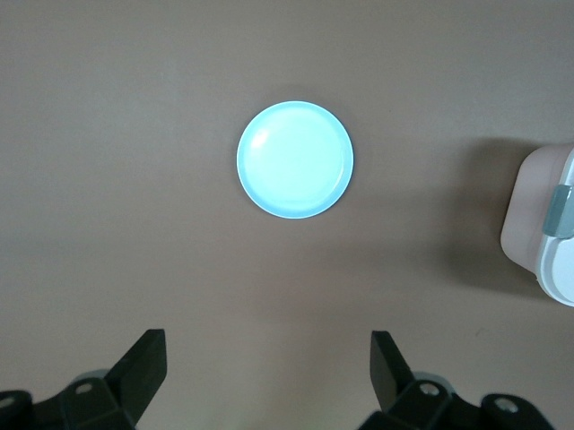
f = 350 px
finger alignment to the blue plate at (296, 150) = 2.0 cm right, 13.8 cm up
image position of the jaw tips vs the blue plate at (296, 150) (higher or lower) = lower
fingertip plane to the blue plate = 41.6 cm
